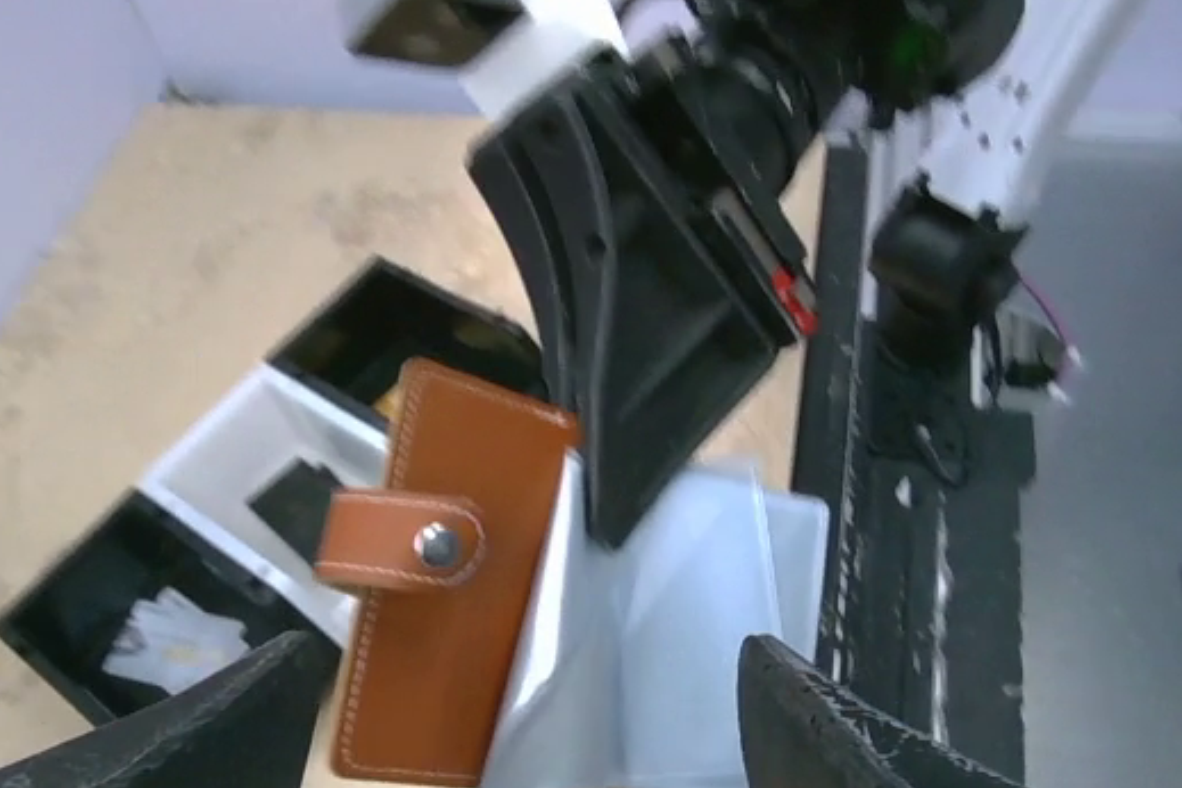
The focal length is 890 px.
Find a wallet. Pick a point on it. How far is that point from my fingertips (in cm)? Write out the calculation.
Where the fingertips would meet: pixel (529, 660), depth ≈ 14.8 cm
Wallet: pixel (438, 550), depth ≈ 20.0 cm
Forward = object depth - fingertip depth = 20.0 - 14.8 = 5.2 cm
Right of the fingertips ≈ -2.3 cm
Down from the fingertips ≈ -1.6 cm
Straight-line distance = √(forward² + right² + down²) = √(5.2² + (-2.3)² + (-1.6)²) = 5.9 cm
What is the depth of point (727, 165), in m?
0.243
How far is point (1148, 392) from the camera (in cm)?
62.5
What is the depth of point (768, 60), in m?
0.276
